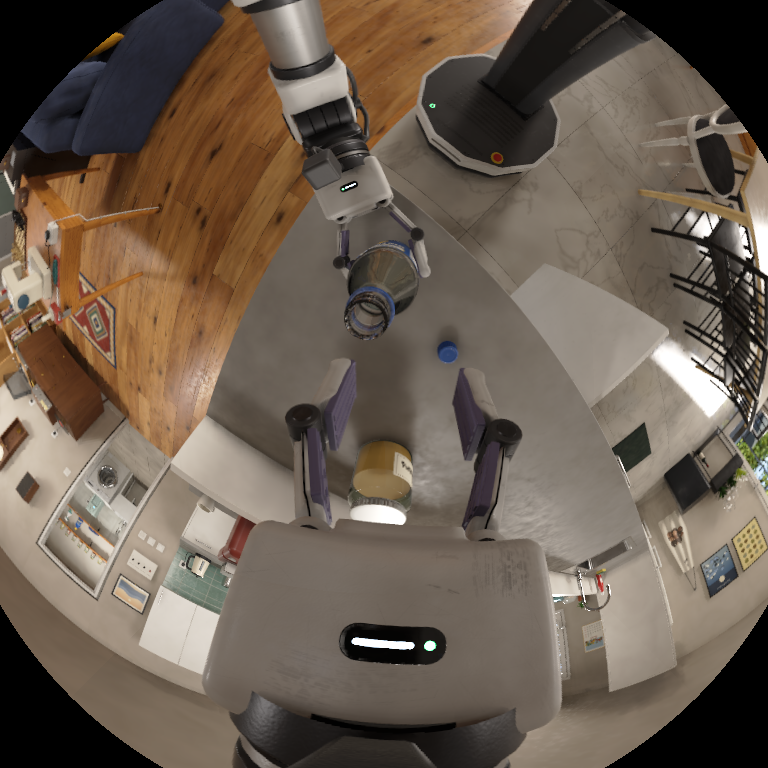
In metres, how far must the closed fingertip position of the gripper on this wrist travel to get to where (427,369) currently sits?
0.30

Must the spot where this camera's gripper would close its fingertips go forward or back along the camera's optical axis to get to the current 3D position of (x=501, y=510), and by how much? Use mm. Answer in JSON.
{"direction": "back", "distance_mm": 60}

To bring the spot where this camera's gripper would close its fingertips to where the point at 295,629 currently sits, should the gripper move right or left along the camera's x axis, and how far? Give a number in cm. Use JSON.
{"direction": "left", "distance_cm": 2.7}

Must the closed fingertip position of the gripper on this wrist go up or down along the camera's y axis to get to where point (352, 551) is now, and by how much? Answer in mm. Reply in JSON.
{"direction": "down", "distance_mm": 29}

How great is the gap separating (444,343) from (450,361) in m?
0.03

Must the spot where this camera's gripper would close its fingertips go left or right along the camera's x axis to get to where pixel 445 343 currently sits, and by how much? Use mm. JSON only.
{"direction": "right", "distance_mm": 82}

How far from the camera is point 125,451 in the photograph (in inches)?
109.03

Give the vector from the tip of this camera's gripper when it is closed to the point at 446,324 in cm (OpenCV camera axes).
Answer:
(8.3, -9.5, 25.0)

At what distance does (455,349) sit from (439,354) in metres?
0.03

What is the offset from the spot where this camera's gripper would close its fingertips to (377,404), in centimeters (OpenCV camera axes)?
(-2.3, 3.1, 34.7)

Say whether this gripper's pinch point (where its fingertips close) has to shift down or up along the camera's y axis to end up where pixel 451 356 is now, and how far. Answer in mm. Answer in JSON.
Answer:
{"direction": "up", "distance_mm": 47}

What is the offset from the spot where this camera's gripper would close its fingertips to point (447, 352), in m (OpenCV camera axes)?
(0.084, -0.053, 0.256)

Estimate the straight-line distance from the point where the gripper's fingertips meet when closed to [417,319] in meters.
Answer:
0.27

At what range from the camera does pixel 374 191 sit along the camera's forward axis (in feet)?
0.70

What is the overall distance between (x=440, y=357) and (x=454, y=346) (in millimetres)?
27

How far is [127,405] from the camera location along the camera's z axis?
206.0 centimetres

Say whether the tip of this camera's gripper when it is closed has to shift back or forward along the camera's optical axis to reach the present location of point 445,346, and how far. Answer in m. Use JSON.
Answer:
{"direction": "forward", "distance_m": 0.252}

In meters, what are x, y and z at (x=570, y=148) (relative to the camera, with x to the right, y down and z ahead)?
(0.898, -1.134, 0.691)

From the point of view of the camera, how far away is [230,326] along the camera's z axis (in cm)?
142.7

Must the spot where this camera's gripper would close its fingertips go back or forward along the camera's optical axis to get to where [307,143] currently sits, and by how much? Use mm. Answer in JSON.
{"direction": "forward", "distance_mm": 47}
